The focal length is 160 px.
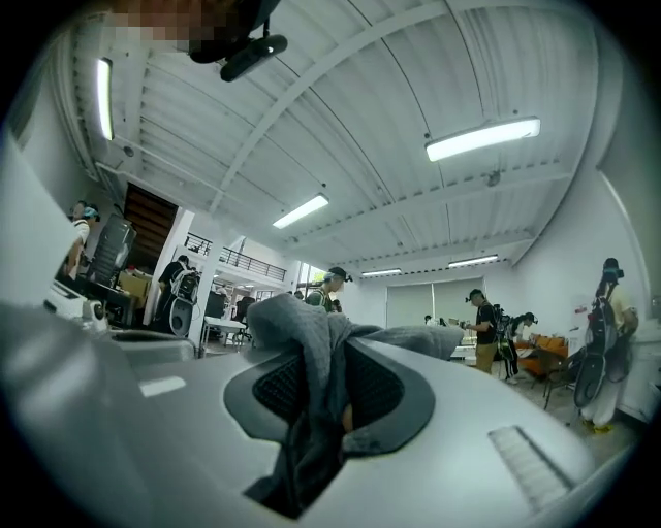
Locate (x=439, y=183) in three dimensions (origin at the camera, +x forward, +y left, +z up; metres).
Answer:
(1.648, -1.354, 1.003)

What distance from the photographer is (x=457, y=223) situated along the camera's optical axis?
229.4cm

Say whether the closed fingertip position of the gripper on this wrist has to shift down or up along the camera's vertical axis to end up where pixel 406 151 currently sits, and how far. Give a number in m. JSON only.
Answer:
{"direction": "up", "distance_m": 1.226}

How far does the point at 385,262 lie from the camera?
3.952 m

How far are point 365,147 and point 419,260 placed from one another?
2.947 metres

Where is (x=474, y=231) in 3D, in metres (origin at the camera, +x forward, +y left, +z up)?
(2.374, -2.721, 0.571)

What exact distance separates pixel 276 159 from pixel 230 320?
2.962 metres

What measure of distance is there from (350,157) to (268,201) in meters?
1.549

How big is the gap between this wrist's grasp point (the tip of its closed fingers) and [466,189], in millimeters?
2360

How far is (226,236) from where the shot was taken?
2.689 m

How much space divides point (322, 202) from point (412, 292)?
12.618 feet

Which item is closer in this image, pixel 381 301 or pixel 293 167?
pixel 293 167

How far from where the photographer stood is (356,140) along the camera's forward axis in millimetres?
1353

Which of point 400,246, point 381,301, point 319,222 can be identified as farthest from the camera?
point 381,301

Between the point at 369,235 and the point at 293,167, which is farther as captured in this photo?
the point at 369,235

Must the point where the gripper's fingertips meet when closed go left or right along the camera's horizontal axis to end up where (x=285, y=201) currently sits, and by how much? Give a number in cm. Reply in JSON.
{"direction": "left", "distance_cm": 77.9}

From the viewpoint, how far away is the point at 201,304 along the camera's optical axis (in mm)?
2159

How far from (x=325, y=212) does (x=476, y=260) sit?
3.370 m

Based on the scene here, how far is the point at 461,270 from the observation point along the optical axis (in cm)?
359.9

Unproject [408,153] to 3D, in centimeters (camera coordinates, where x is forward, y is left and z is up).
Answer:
(137.9, -80.0, 116.2)

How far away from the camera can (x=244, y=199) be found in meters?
2.350

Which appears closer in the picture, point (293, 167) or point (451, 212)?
point (293, 167)

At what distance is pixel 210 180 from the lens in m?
1.902

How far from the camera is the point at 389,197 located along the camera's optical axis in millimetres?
2048

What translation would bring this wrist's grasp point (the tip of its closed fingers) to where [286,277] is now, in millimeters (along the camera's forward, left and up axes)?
(4943, 1580, -519)

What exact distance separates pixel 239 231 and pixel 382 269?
3661 mm

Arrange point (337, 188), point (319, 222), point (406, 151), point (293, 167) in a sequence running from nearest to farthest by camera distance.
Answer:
point (406, 151) < point (293, 167) < point (337, 188) < point (319, 222)
